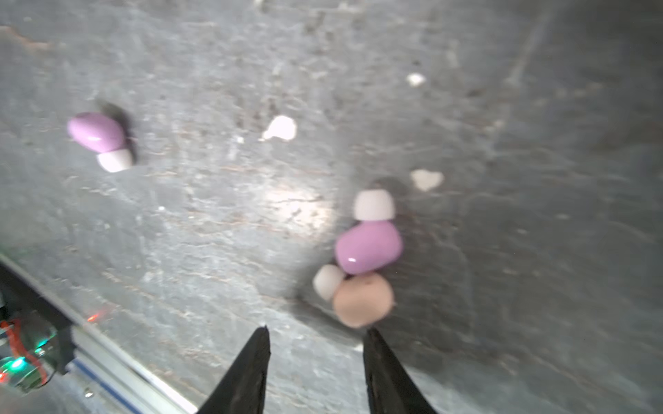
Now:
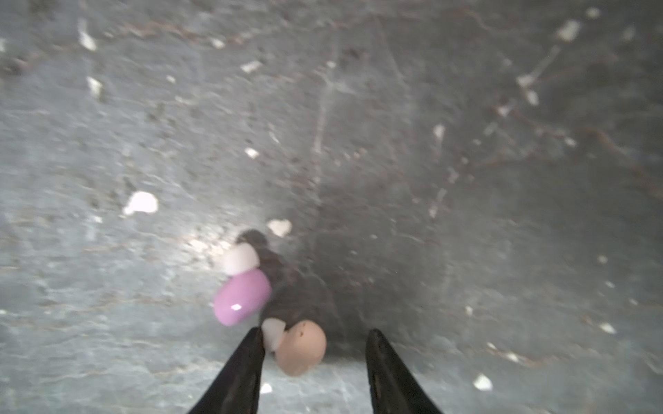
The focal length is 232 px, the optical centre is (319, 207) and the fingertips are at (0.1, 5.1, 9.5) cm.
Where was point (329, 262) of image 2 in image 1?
[481, 236]
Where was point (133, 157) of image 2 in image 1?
[282, 76]
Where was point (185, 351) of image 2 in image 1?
[292, 284]
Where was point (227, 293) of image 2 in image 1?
[349, 240]
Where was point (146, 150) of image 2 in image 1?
[296, 69]
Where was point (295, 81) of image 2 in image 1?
out of view
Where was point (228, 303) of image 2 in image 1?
[347, 251]
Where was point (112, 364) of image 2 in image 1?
[230, 276]
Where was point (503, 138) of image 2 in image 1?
out of view
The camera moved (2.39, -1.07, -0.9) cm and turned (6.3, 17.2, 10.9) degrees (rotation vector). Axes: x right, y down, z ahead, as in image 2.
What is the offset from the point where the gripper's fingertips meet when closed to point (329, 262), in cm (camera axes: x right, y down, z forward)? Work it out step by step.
Match in image 1: (481, 236)
Lens distortion: small
With the camera's turn undone = (481, 236) rotated by (-6.3, -17.2, -10.9) degrees = (399, 235)
Parallax in x = 399 - 329 = 70 px
Pixels from centre = 399 - 319 = 80 px
Depth = (focal length * move right - pixels from centre * move ahead) / parallax = (232 * 2.39 - 80 * (-0.9)) / 70 = (554.48 - (-72)) / 70 = 626.48 / 70 = 8.9 cm
Right of the camera = (x - centre x) * depth / focal length = (329 - 319) * 8.9 / 232 = 0.4 cm
Down from the camera = (y - centre y) * depth / focal length = (262 - 207) * 8.9 / 232 = 2.1 cm
From the fingertips = (right, down, depth) - fingertips = (0.4, 2.1, 8.9) - (0.1, 5.1, 9.5) = (0.3, -3.0, -0.6) cm
If I closed now, would that point be between the fingertips? no
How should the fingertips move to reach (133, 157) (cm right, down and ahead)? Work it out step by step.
Match in image 1: (282, 76)
Lens distortion: small
With the camera's turn undone = (282, 76) rotated by (-6.3, -17.2, -10.9) degrees = (185, 112)
Parallax in x = 185 - 133 = 52 px
Pixels from centre = 185 - 319 = -134 px
Depth = (focal length * move right - pixels from centre * move ahead) / parallax = (232 * 2.39 - (-134) * (-0.9)) / 52 = (554.48 - 120.6) / 52 = 433.88 / 52 = 8.3 cm
Right of the camera = (x - centre x) * depth / focal length = (133 - 319) * 8.3 / 232 = -6.7 cm
Down from the camera = (y - centre y) * depth / focal length = (157 - 207) * 8.3 / 232 = -1.8 cm
From the fingertips = (right, down, depth) - fingertips = (-6.7, -1.8, 8.3) - (0.1, 5.1, 9.5) = (-6.8, -6.9, -1.2) cm
If I closed now, would that point be between the fingertips? no
